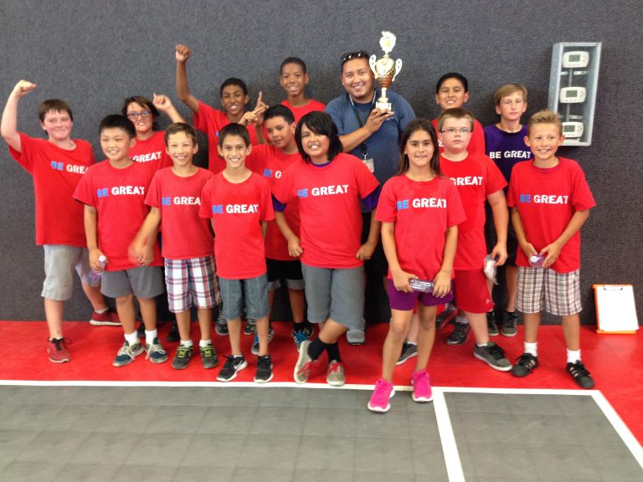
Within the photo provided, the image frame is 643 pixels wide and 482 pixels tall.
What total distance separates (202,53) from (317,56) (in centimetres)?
78

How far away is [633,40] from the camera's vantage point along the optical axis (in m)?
2.95

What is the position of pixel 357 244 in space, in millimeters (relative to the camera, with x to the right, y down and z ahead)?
(186, 19, 2447)

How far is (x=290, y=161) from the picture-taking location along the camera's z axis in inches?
108

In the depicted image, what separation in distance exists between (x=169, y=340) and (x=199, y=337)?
19 centimetres

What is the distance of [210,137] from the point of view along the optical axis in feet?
10.3

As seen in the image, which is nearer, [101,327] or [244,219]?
[244,219]

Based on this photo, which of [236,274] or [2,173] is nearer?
[236,274]

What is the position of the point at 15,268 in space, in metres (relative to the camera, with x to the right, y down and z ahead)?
(-2.29, 0.20, 3.58)

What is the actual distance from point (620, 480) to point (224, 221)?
205cm

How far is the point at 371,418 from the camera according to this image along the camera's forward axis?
2230mm

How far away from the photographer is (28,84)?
271cm

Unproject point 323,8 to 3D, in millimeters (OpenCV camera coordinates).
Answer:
(13, -1494, 3082)

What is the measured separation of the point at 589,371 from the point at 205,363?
2.15 m

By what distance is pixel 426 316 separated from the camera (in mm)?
2340

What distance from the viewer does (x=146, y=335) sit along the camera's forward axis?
2.94 m

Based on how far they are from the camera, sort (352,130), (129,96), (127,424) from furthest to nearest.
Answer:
1. (129,96)
2. (352,130)
3. (127,424)

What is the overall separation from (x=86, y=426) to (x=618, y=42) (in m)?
3.67

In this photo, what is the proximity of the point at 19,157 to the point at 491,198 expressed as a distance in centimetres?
276

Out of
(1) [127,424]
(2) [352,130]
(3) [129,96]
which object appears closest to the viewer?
(1) [127,424]

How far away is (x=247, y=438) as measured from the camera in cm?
210

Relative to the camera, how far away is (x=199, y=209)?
2.64 metres
